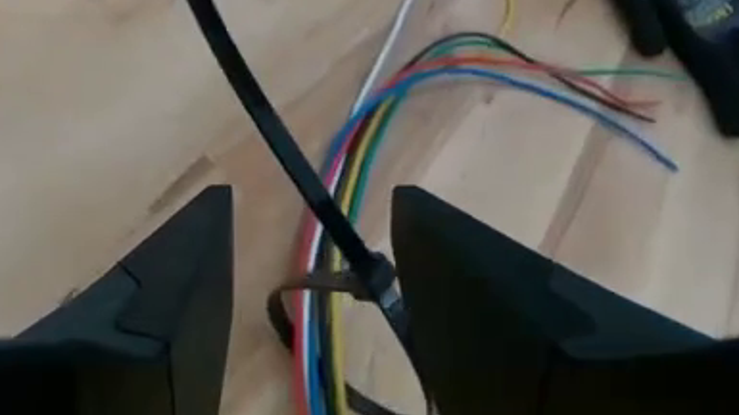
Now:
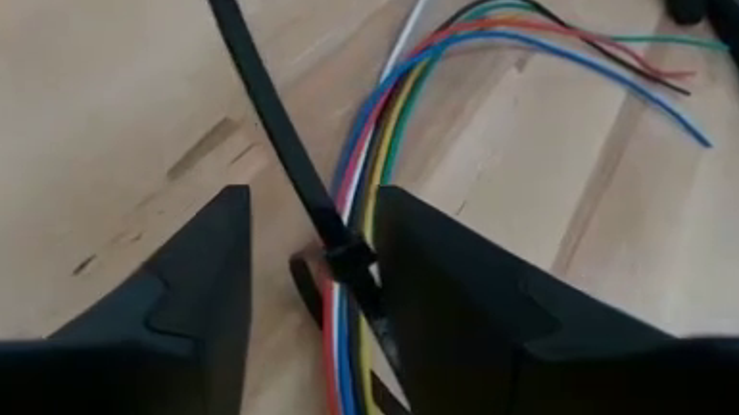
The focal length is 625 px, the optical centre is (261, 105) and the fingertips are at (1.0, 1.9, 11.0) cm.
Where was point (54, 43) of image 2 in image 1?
[43, 93]
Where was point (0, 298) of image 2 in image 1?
out of view
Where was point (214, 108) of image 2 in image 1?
[192, 148]
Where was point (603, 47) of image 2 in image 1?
[569, 80]
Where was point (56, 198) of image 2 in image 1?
[45, 233]
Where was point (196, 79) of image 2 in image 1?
[179, 119]
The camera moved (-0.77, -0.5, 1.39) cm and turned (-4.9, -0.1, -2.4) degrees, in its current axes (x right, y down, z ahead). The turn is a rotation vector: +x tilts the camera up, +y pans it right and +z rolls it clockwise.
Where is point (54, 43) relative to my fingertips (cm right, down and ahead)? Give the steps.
Match in image 1: (43, 93)
Lens distortion: small
Without the rotation = (43, 93) rotated by (4.9, 0.1, 2.4) degrees = (45, 30)
Parallax in y = 30 - 43 = -13 px
Pixels from centre = 30 - 105 = -75 px
Depth = (focal length * move down - pixels from centre * move ahead) / parallax = (625 * (-0.5) - (-75) * 1.39) / (-13) = (-312.5 - (-104.25)) / (-13) = -208.25 / (-13) = 16.0 cm
Right of the camera = (x - centre x) * depth / focal length = (54 - 261) * 16.0 / 625 = -5.3 cm
Down from the camera = (y - centre y) * depth / focal length = (43 - 105) * 16.0 / 625 = -1.6 cm
Offset = (right, down, depth) - fingertips = (-5.3, -1.6, 16.0) - (1.0, 1.9, 11.0) = (-6.3, -3.5, 5.0) cm
Would the fingertips close on that exact spot? no
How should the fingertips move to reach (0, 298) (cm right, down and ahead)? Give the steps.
Match in image 1: out of view, so can't triangulate
Depth ~ 12.7 cm
Right of the camera = (x - centre x) * depth / focal length = (0 - 261) * 12.7 / 625 = -5.3 cm
Down from the camera = (y - centre y) * depth / focal length = (298 - 105) * 12.7 / 625 = 3.9 cm
Offset = (right, down, depth) - fingertips = (-5.3, 3.9, 12.7) - (1.0, 1.9, 11.0) = (-6.3, 2.0, 1.7) cm
Would the fingertips close on that exact spot? no
